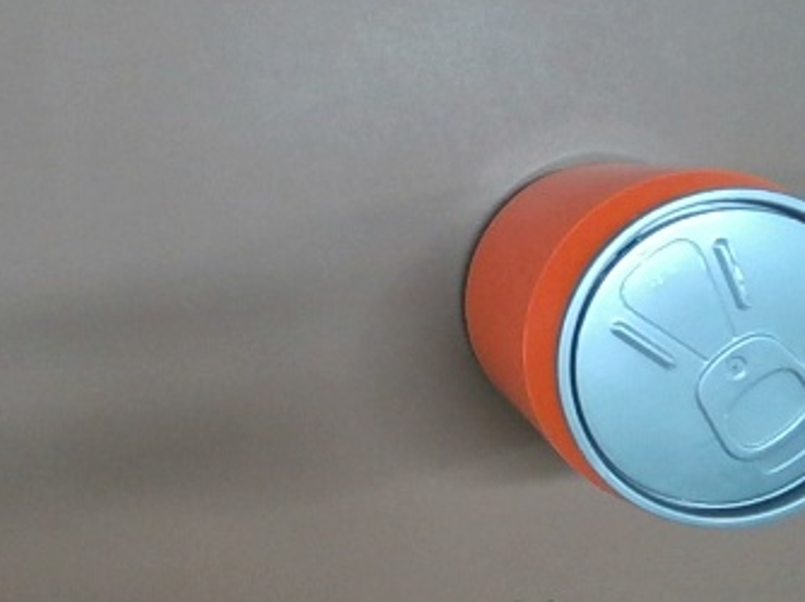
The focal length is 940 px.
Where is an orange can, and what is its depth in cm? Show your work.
Pixel: (690, 326)
Endpoints: (600, 482), (766, 181)
Span in pixels = sqrt((766 - 600)^2 + (482 - 181)^2) = 344 px
Real span ≈ 16.0 cm
Distance = focal length * real span / span in pixels = 940 * 16.0 / 344 = 43.7 cm
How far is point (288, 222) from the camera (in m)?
0.632
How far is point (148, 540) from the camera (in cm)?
66.8
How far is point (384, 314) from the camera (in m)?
0.641
